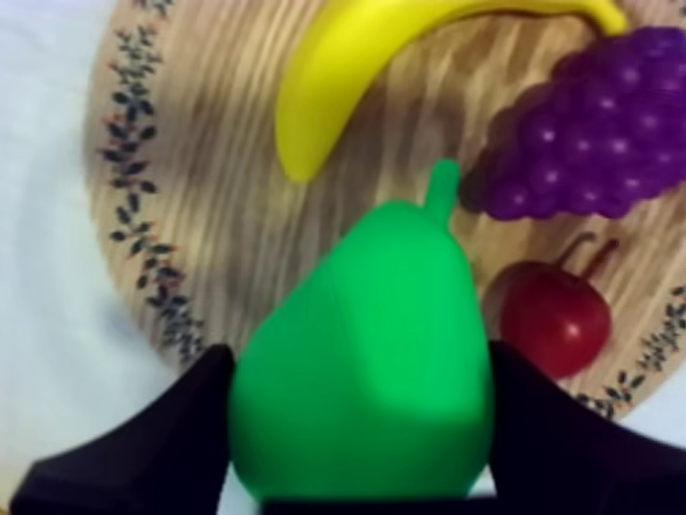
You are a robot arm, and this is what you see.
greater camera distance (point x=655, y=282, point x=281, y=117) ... point x=655, y=282
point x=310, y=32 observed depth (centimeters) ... 17.8
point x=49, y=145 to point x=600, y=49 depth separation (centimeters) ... 4.6
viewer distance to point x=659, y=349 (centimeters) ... 24.3
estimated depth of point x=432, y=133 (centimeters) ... 22.1
